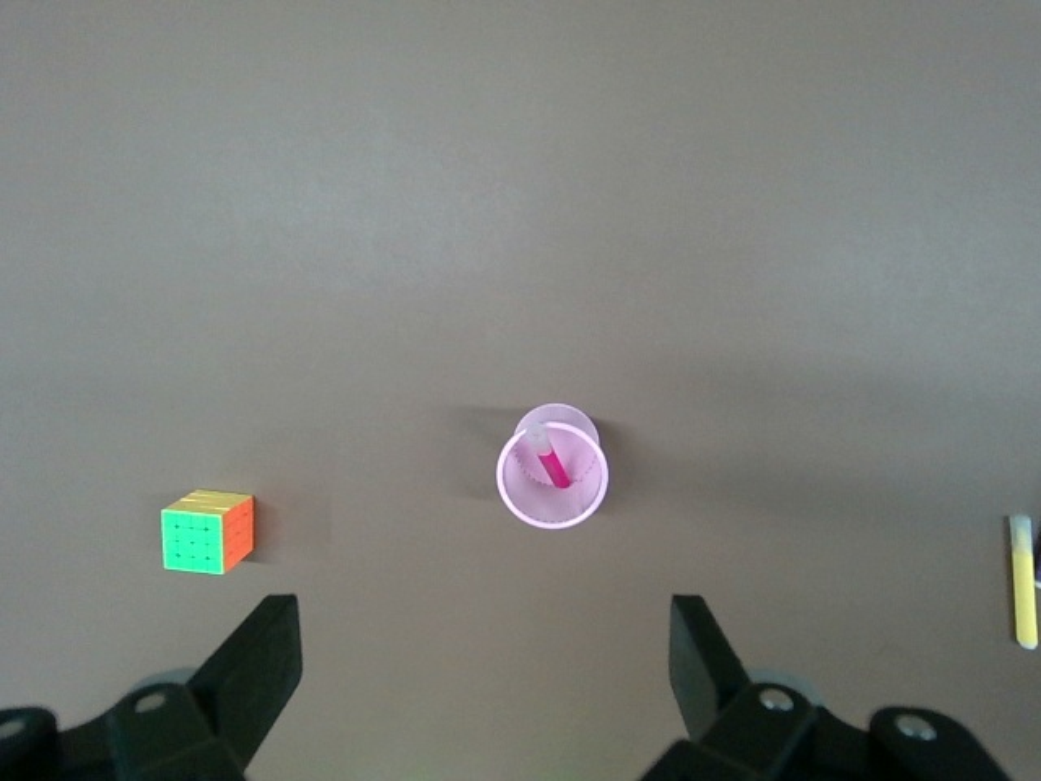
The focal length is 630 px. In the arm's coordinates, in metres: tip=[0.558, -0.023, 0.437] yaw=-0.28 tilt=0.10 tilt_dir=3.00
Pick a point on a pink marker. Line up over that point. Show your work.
Pink marker: at (537, 435)
Spot straight below the gripper: (556, 422)
Gap right in the image ≈ -0.012 m
Gap up in the image ≈ -0.001 m
Image right, in the arm's axes = (cos(yaw), sin(yaw)) = (cos(-0.28), sin(-0.28)) = (0.961, -0.276)
Image up, in the arm's axes = (-sin(yaw), cos(yaw)) = (0.276, 0.961)
Move = gap right * image right + gap up * image up = -0.012 * (0.961, -0.276) + (-0.001) * (0.276, 0.961) = (-0.012, 0.002) m
Target = tip + move = (0.558, -0.023) + (-0.012, 0.002) = (0.546, -0.021) m
Distance to move = sqrt((-0.012)^2 + 0.002^2) = 0.012 m
Lined up before the move (within 0.02 m)? 0.012 < 0.02, so yes
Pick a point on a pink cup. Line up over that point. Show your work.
Pink cup: at (544, 505)
Spot straight below the gripper: (556, 422)
Gap right in the image ≈ -0.012 m
Gap up in the image ≈ -0.073 m
Image right, in the arm's axes = (cos(yaw), sin(yaw)) = (cos(-0.28), sin(-0.28)) = (0.961, -0.276)
Image up, in the arm's axes = (-sin(yaw), cos(yaw)) = (0.276, 0.961)
Move = gap right * image right + gap up * image up = -0.012 * (0.961, -0.276) + (-0.073) * (0.276, 0.961) = (-0.032, -0.067) m
Target = tip + move = (0.558, -0.023) + (-0.032, -0.067) = (0.526, -0.090) m
Distance to move = sqrt((-0.032)^2 + (-0.067)^2) = 0.074 m
Lined up before the move (within 0.02 m)? 0.074 >= 0.02, so no
